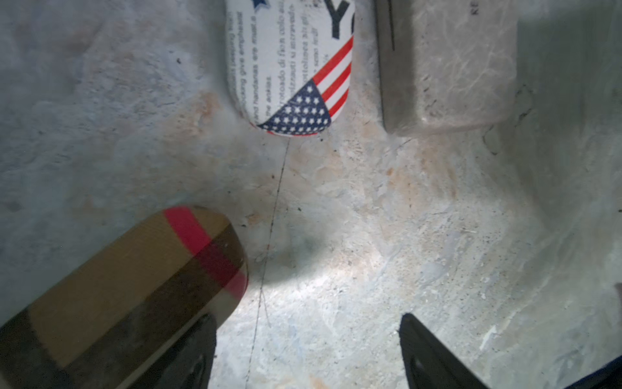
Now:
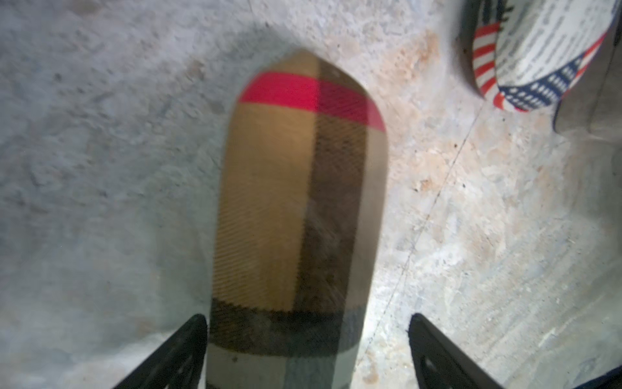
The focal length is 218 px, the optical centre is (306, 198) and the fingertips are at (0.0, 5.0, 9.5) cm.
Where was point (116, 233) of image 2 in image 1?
out of view
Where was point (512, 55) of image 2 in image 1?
[239, 103]
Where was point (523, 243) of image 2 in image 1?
[403, 247]
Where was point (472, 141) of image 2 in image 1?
[292, 168]
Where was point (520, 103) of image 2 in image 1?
[288, 132]
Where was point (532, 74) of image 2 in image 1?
[264, 112]
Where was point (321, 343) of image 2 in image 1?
out of view
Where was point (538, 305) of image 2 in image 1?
[456, 305]
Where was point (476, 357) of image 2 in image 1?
[395, 375]
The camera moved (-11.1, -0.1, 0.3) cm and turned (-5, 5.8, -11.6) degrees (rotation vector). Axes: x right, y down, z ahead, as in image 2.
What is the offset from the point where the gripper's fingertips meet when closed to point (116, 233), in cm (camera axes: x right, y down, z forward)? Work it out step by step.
Same point in image 1: out of view, so can't triangulate
Estimated depth ~ 8.5 cm
Right of the camera = (x - centre x) * depth / focal length = (116 - 306) * 8.5 / 218 = -7.4 cm
Down from the camera = (y - centre y) * depth / focal length = (233 - 198) * 8.5 / 218 = 1.4 cm
Offset = (right, down, depth) - fingertips = (-7.4, 1.4, 8.5) - (0.0, 5.0, 9.5) = (-7.4, -3.6, -1.0) cm
Between the fingers? no
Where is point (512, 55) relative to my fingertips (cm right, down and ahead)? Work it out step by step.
Same point in image 1: (239, 103)
Lens distortion: small
Without the rotation = (239, 103) rotated by (5, -5.8, 11.6) degrees = (235, 61)
Parallax in x = 235 - 512 = -277 px
Pixels from centre = 235 - 306 = -71 px
Depth = (focal length * move right - pixels from centre * move ahead) / parallax = (218 * (-11.1) - (-71) * 0.3) / (-277) = (-2419.8 - (-21.3)) / (-277) = -2398.5 / (-277) = 8.7 cm
Right of the camera ~ 8.2 cm
Down from the camera ~ -5.3 cm
Offset = (right, down, depth) - fingertips = (8.2, -5.3, 8.7) - (0.0, 5.0, 9.5) = (8.2, -10.3, -0.8) cm
Between the fingers? no
